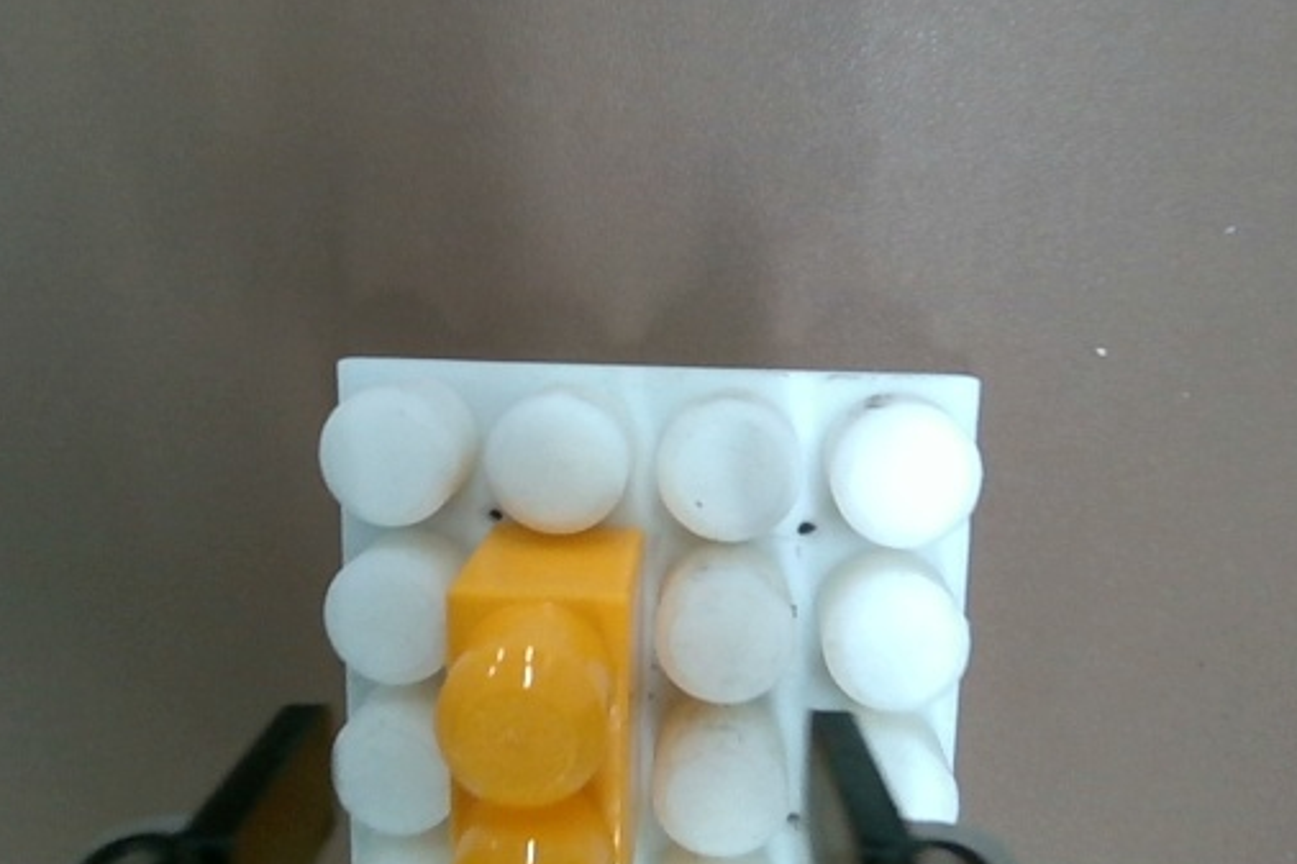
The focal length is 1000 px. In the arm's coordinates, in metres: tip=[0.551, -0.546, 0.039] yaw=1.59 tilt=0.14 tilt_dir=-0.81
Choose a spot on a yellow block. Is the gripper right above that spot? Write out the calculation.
Yellow block: at (536, 772)
Going straight down, the gripper lands at: (571, 745)
Offset right in the image: about 0.000 m
Offset up in the image: about 0.013 m, after correcting for the viewing angle (in raw pixels, the point is below the landing spot)
Image right, in the arm's axes = (cos(yaw), sin(yaw)) = (cos(1.59), sin(1.59)) = (-0.019, 1.000)
Image up, in the arm's axes = (-sin(yaw), cos(yaw)) = (-1.000, -0.019)
Move = offset right * image right + offset up * image up = 0.000 * (-0.019, 1.000) + 0.013 * (-1.000, -0.019) = (-0.013, 0.000) m
Goal = tip + move = (0.551, -0.546) + (-0.013, 0.000) = (0.538, -0.546) m
Distance to move = sqrt((-0.013)^2 + 0.000^2) = 0.013 m
Lined up (within 0.02 m)? 0.013 < 0.02, so yes
